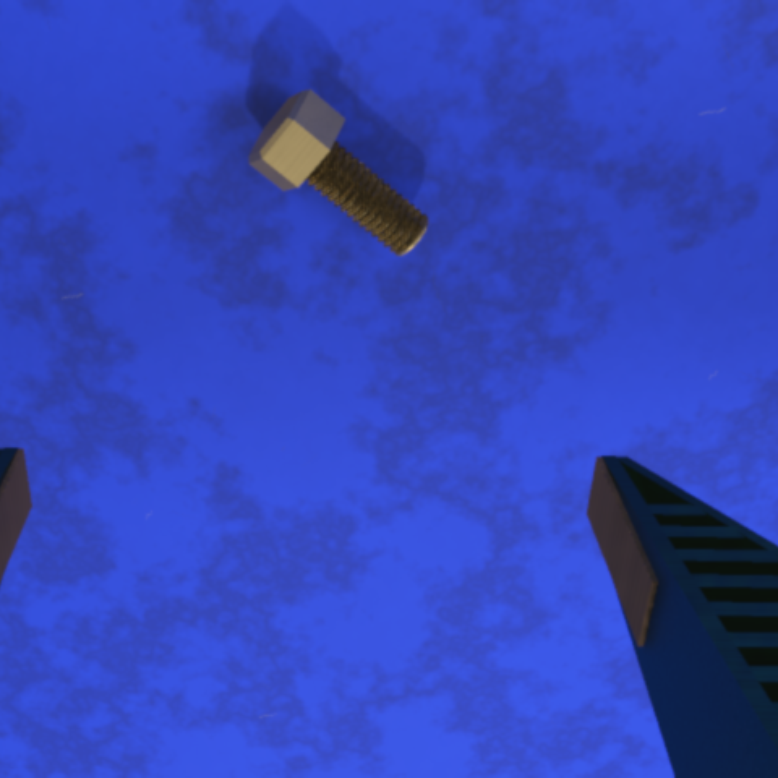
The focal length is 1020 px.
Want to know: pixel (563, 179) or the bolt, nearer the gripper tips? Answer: the bolt
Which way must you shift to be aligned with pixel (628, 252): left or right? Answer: right
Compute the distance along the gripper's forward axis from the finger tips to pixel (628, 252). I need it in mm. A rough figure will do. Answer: 108 mm
